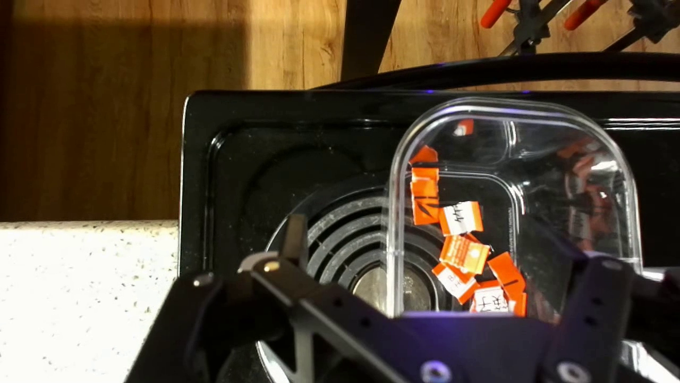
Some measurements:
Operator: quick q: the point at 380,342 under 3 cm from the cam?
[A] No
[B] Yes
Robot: A
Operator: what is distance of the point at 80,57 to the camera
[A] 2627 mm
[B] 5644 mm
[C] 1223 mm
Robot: C
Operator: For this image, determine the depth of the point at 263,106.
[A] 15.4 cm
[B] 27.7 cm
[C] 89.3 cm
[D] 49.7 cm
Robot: B
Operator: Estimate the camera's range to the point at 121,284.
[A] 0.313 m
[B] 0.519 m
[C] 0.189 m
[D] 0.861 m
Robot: A
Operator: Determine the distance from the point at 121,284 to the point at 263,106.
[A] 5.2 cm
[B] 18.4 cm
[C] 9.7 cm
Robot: B
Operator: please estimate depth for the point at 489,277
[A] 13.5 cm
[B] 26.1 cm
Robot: B
